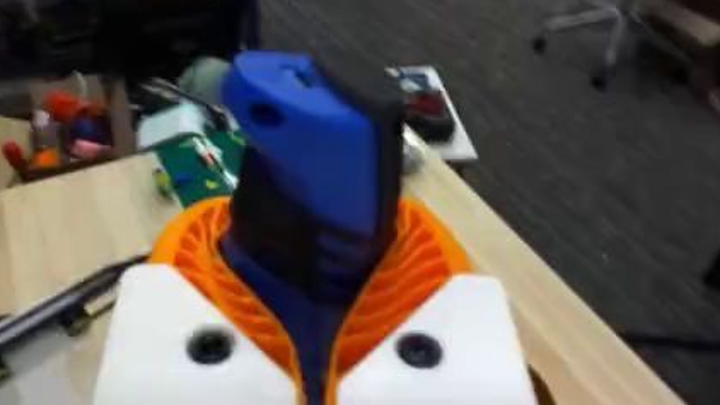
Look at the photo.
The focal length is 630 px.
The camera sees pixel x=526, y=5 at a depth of 4.41 m.
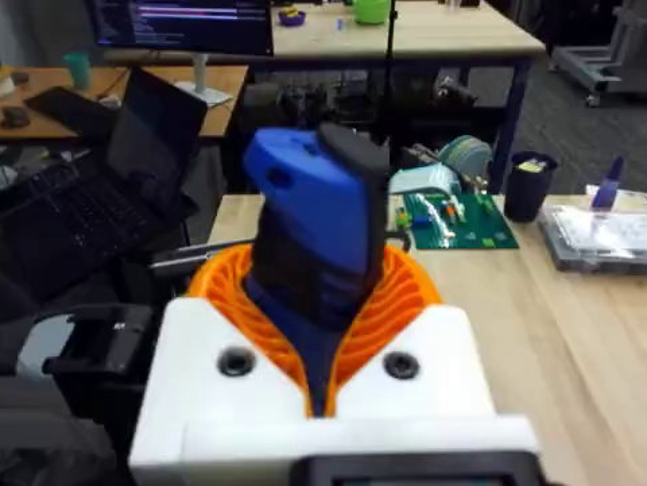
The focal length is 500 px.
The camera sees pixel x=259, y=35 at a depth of 1.39 m.
